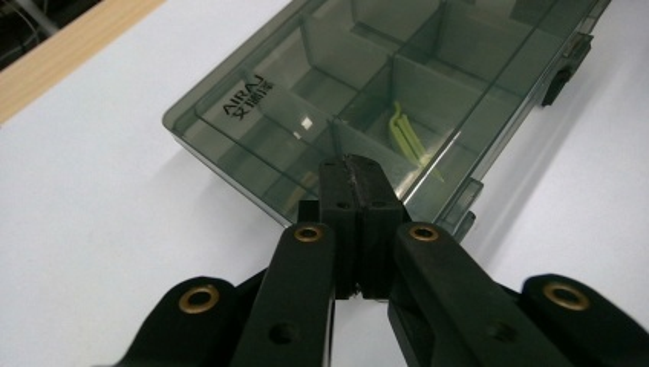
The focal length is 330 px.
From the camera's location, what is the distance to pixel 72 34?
1.037 feet

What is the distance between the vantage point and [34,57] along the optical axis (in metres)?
0.31

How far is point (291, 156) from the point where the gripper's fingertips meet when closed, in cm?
4.6

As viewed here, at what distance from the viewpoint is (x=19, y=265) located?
0.19 m

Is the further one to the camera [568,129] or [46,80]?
[46,80]

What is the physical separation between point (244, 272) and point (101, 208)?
0.10m

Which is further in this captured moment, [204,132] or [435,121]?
[435,121]

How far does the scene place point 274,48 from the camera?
0.19 meters

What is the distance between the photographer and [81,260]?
0.18 meters

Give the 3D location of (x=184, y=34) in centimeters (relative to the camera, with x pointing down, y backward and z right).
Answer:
(-11.8, -26.0, -11.0)

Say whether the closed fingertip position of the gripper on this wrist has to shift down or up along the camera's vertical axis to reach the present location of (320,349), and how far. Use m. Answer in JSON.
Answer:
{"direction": "down", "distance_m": 0.016}

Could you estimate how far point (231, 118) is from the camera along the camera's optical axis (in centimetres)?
16.1

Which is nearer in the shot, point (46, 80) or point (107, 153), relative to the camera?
point (107, 153)

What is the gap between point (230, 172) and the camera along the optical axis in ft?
0.48

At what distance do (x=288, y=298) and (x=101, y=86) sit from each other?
0.27 m

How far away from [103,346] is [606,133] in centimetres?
28.2

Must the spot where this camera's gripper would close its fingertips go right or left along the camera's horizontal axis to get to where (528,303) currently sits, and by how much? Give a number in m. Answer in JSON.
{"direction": "right", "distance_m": 0.027}

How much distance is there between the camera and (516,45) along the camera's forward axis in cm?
17.0

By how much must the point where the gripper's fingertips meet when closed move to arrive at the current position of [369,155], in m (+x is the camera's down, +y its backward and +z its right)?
(-0.020, -0.035, 0.011)

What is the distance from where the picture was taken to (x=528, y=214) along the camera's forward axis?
6.44 inches

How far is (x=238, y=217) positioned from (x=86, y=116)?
0.15 m

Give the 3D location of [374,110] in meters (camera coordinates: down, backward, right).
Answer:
(-0.041, -0.186, 0.028)

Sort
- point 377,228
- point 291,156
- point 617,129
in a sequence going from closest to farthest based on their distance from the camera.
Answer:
1. point 377,228
2. point 291,156
3. point 617,129

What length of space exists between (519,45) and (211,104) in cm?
15.7

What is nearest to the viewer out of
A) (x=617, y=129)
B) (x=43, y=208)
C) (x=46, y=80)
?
(x=617, y=129)

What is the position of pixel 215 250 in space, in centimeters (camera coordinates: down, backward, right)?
(3.5, -17.8, -5.9)

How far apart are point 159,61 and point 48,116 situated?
0.292 feet
